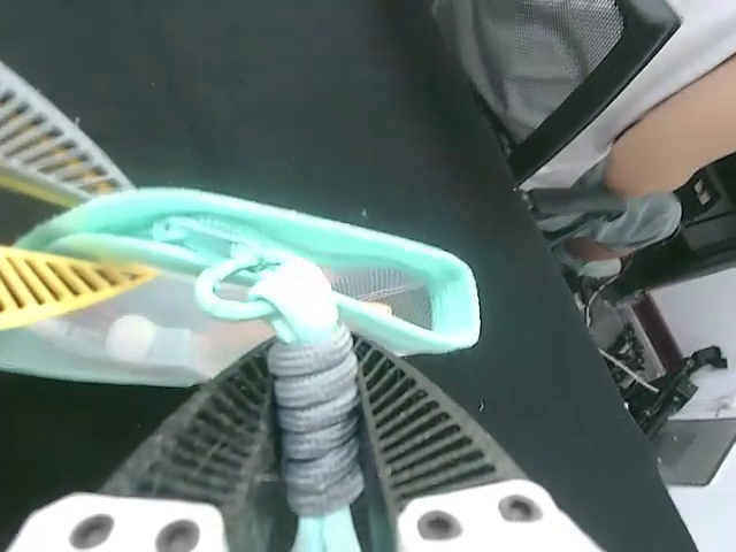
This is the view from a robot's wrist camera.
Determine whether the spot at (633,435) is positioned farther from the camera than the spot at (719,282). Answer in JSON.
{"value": false}

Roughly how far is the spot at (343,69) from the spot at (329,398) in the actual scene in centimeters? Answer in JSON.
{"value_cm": 42.8}

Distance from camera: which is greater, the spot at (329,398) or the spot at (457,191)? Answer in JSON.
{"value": "spot at (457,191)"}

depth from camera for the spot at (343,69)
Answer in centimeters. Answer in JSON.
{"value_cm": 48.0}

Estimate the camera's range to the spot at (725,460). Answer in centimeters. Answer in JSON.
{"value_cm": 137.4}

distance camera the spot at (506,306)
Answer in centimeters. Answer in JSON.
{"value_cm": 47.7}

